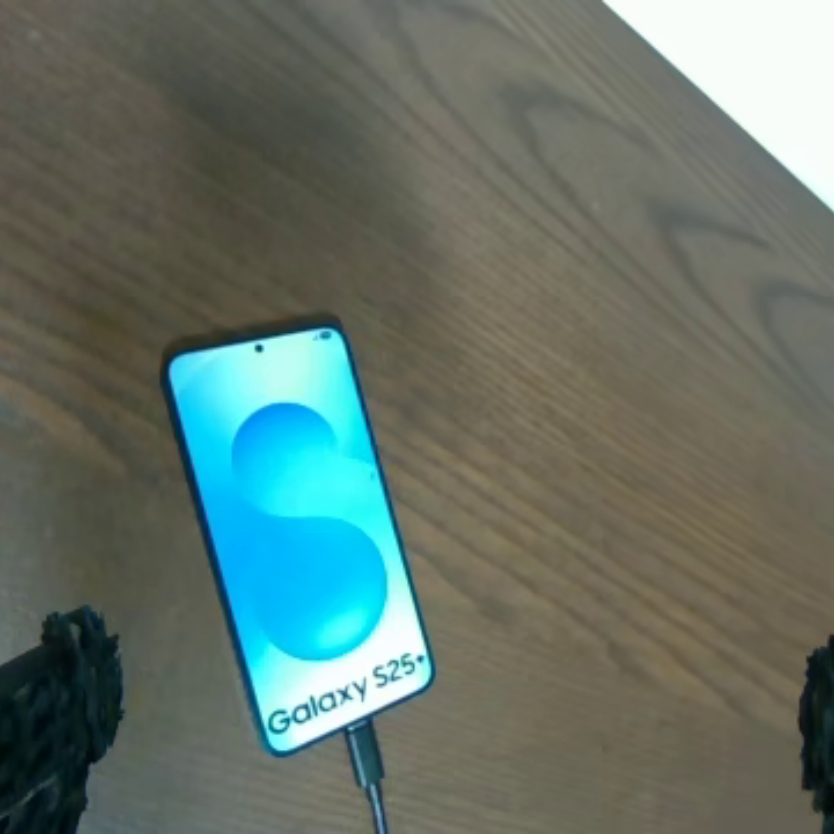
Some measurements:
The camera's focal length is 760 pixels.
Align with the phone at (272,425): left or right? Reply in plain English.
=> It's left for the phone.
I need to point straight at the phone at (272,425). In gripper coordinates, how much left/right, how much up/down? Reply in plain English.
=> You'd move 2.9 inches to the left and 2.3 inches down.
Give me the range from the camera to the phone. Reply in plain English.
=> 11.5 inches from the camera.
